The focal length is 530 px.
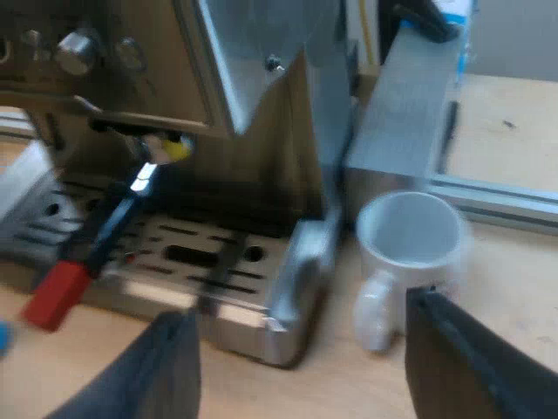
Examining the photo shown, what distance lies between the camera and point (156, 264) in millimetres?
476

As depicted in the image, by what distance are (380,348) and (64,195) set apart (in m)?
0.354

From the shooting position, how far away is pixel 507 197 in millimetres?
514

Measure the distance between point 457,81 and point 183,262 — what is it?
0.438 m

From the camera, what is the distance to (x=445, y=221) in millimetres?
434

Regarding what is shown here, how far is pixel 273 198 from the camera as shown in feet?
1.642

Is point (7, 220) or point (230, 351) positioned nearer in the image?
point (230, 351)

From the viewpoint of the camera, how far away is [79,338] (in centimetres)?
50.1

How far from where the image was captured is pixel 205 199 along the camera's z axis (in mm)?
526

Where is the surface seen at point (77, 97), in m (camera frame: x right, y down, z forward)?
(-0.128, -0.074, 0.327)

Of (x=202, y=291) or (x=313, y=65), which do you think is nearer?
(x=313, y=65)

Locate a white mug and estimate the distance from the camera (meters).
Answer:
[405,253], 0.485 meters

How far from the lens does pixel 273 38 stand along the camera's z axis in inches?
13.01

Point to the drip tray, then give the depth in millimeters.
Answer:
(209,262), 478 millimeters

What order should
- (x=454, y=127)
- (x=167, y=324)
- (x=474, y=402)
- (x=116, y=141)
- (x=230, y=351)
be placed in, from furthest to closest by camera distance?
(x=454, y=127) > (x=116, y=141) > (x=230, y=351) > (x=167, y=324) > (x=474, y=402)

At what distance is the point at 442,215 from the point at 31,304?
1.014ft

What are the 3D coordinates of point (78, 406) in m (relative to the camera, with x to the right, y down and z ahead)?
(-0.031, 0.028, 0.081)

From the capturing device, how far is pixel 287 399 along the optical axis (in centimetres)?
43.4
